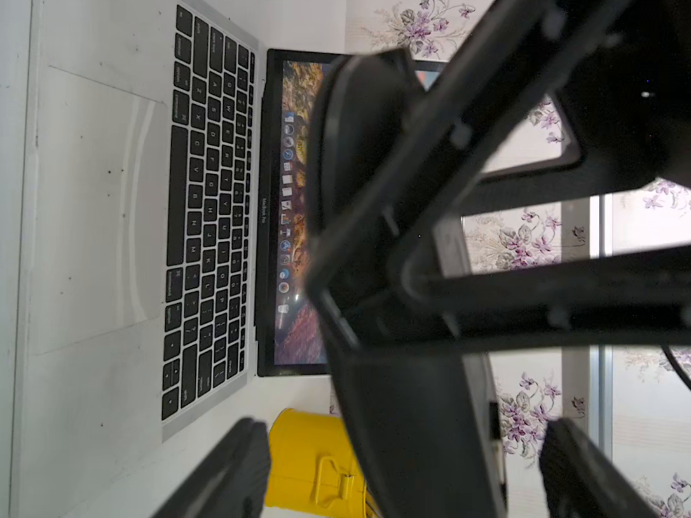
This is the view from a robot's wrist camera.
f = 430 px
What distance along the pointing axis separates the jaws from the smooth yellow cylinder at (x=316, y=481) in cm? A rough figure will do.
approx. 20 centimeters
Which way should the end effector shift to line up with the smooth yellow cylinder at (x=316, y=481), left or right?
left
